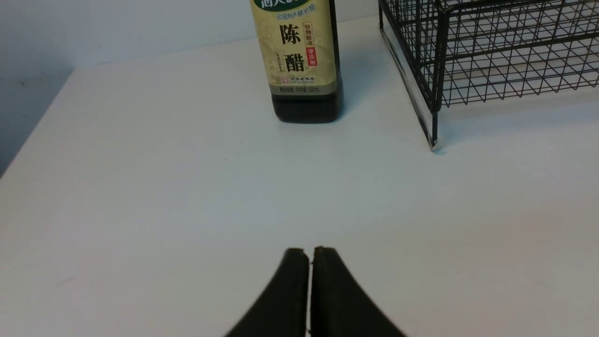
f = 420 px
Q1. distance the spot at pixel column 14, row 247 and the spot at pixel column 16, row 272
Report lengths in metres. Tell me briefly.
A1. ~0.03 metres

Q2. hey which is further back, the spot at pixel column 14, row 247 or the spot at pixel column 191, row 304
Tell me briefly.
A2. It would be the spot at pixel column 14, row 247.

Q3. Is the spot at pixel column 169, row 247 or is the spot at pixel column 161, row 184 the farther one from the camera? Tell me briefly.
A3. The more distant is the spot at pixel column 161, row 184.

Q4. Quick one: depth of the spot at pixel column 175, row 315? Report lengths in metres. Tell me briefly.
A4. Approximately 0.26 metres.

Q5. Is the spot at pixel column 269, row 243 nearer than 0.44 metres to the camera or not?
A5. Yes.

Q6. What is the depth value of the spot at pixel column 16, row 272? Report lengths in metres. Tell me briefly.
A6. About 0.31 metres.

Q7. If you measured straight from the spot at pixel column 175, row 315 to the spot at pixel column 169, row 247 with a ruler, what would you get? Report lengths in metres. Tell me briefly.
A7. Roughly 0.06 metres in a straight line.

